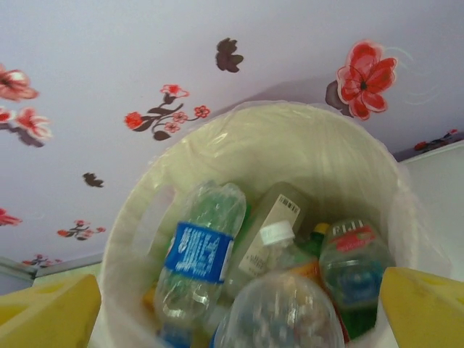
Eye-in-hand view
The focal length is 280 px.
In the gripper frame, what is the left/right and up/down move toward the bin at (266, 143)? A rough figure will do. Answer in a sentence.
Aligning the claw with the bin at (266, 143) in the end effector's frame takes 4 cm right and 3 cm down.

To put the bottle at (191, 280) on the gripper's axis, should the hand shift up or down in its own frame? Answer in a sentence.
To aim directly at the bottle at (191, 280), the end effector must shift, in its own frame, down.

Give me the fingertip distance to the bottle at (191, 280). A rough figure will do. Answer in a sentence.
The bottle at (191, 280) is 15 cm away.

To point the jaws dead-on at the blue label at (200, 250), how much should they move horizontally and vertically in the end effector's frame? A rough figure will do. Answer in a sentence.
The gripper should go 3 cm left and 8 cm down.

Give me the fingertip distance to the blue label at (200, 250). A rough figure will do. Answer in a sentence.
The blue label at (200, 250) is 15 cm away.

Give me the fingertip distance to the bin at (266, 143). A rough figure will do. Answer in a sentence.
The bin at (266, 143) is 25 cm away.

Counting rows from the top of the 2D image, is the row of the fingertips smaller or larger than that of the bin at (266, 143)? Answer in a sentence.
The row number is larger for the fingertips.

